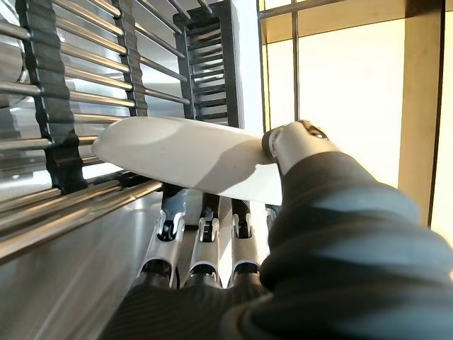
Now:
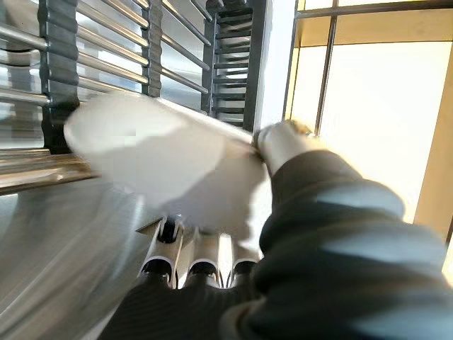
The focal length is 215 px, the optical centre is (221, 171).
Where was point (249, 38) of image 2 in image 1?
[220, 45]
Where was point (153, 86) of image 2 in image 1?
[140, 107]
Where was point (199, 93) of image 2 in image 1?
[182, 104]
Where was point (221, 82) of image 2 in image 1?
[201, 91]
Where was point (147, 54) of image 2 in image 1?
[129, 78]
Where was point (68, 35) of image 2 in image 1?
[57, 77]
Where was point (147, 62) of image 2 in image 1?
[131, 86]
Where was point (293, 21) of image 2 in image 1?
[257, 22]
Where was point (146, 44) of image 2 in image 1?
[127, 69]
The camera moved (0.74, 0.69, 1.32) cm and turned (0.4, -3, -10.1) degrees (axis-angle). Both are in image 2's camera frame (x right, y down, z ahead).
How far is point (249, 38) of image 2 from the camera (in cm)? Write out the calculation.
In image 1: (220, 45)
Lens distortion: small
With the camera's turn undone = (220, 45) rotated by (-0.4, 3, 10.1) degrees = (253, 49)
Disparity in y = 49 - 38 = 11 px
Pixels from centre = 49 - 171 = -122 px
Depth = (focal length · move down - pixels from centre · move ahead) / disparity = (215 · 0.69 - (-122) · 1.32) / 11 = (148.35 - (-161.04)) / 11 = 309.39 / 11 = 28.1 cm
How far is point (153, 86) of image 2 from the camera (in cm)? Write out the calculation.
In image 1: (140, 107)
Lens distortion: small
With the camera's turn undone = (140, 107) rotated by (-0.4, 3, 10.1) degrees = (165, 98)
Disparity in x = 165 - 153 = 12 px
Pixels from centre = 165 - 221 = -56 px
Depth = (focal length · move right - pixels from centre · move ahead) / disparity = (215 · 0.74 - (-56) · 1.32) / 12 = (159.1 - (-73.92)) / 12 = 233.02 / 12 = 19.4 cm
